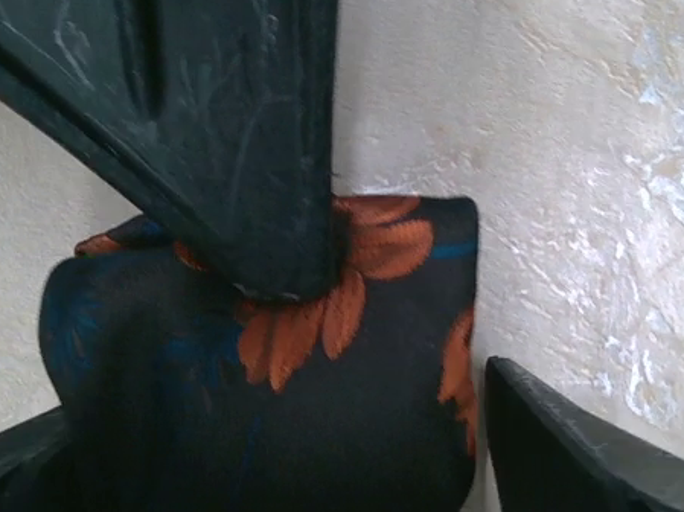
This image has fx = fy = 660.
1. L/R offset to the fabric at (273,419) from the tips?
Looks like 5mm left.
